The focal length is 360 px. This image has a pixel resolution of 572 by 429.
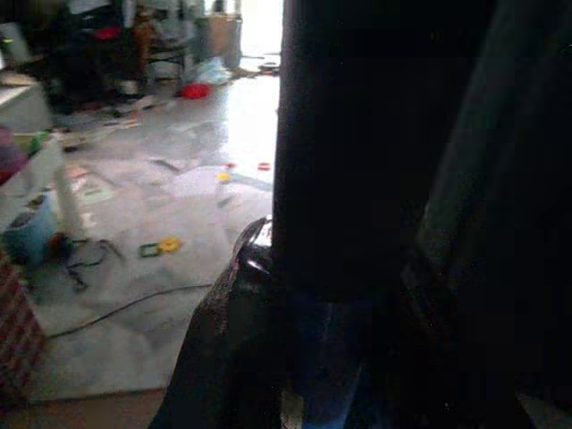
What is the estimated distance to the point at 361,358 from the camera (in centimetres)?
7.5

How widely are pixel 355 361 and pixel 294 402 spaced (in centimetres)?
1.6

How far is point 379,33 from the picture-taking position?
6.2cm

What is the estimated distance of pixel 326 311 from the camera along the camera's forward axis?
66mm

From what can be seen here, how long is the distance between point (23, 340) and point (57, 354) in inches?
4.67

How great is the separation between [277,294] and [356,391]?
0.103 ft

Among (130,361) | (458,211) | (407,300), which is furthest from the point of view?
(130,361)

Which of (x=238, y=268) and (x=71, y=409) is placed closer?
(x=238, y=268)

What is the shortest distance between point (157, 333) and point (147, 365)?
0.316ft

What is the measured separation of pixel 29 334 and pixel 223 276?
1.02m

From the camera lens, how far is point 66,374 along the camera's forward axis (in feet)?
2.89

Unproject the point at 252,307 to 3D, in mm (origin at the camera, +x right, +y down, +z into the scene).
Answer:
(-6, 16, 61)

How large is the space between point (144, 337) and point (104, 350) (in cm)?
9.9

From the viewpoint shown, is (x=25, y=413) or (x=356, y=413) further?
(x=25, y=413)

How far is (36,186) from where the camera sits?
992mm

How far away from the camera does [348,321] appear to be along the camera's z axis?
0.07 meters

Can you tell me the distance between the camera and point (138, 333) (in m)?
0.99

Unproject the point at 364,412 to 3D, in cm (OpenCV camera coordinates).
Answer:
(1.6, 4.2, 7.5)

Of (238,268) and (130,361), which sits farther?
(130,361)

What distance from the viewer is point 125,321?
1.02 m

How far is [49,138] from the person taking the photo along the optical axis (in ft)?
3.59

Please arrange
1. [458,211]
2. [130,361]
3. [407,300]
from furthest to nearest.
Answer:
[130,361] > [458,211] > [407,300]

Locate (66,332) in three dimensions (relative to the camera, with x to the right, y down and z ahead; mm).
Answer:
(-595, 330, 976)
